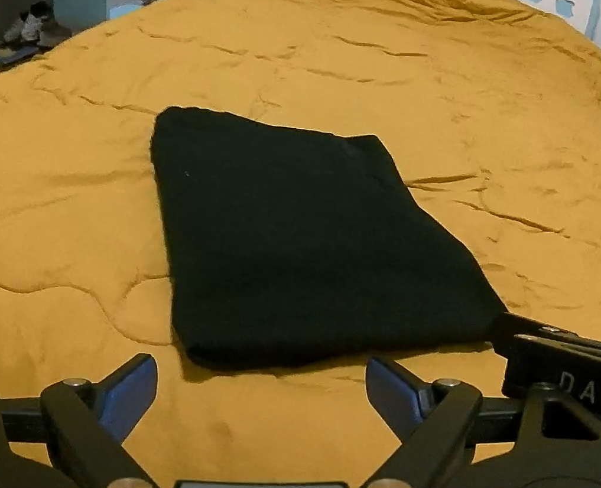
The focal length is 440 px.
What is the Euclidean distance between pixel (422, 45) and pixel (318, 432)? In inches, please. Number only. 49.1
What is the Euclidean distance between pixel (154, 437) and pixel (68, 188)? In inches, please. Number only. 10.7
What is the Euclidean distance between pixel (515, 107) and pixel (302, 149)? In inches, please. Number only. 28.0
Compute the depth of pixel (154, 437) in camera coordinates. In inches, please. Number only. 9.1
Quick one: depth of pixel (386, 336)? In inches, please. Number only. 12.2
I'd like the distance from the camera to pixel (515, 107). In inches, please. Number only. 37.2
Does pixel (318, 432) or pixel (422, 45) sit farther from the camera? pixel (422, 45)
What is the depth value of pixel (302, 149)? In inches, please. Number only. 20.1
